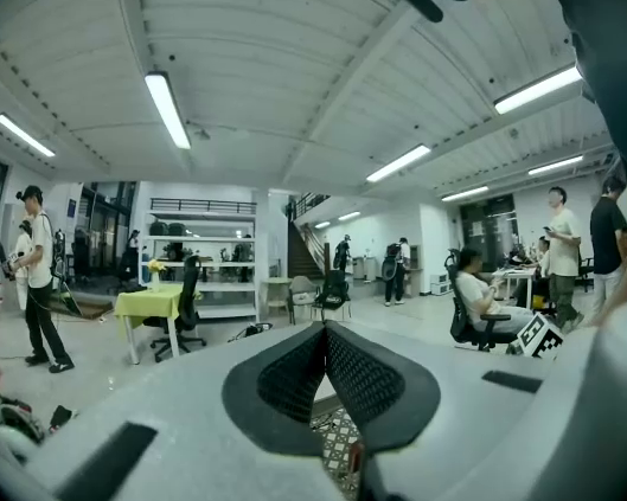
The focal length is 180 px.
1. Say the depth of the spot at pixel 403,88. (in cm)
133.1 centimeters
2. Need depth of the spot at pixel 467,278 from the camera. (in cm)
121.3 centimeters
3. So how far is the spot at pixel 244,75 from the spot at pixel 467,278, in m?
2.757 meters
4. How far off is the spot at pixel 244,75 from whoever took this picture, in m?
1.213 meters
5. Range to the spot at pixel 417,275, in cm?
407.5 centimeters
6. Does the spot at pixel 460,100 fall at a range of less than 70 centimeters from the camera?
Nope
